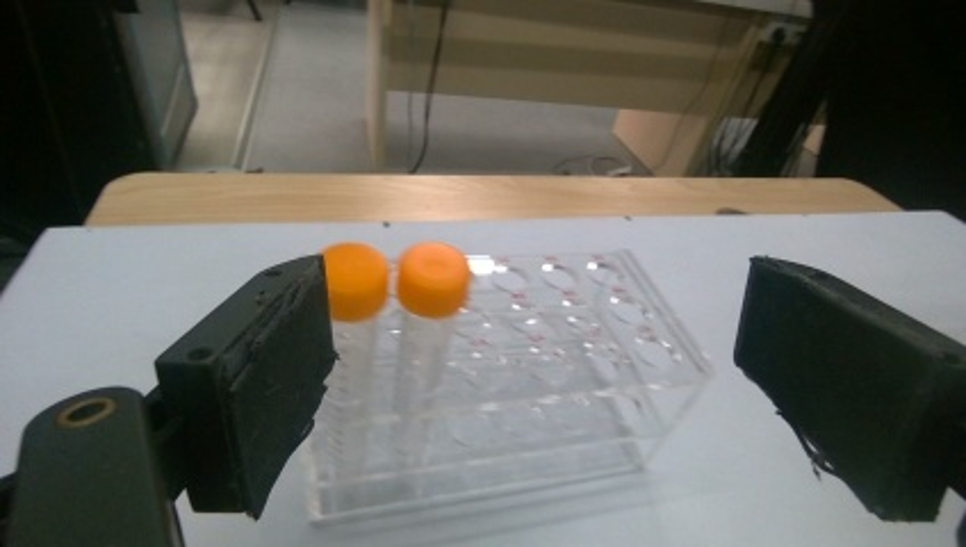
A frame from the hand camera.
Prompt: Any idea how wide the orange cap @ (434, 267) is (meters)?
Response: 0.019 m

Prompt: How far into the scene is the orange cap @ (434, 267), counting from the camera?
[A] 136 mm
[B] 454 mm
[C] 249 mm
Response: [A]

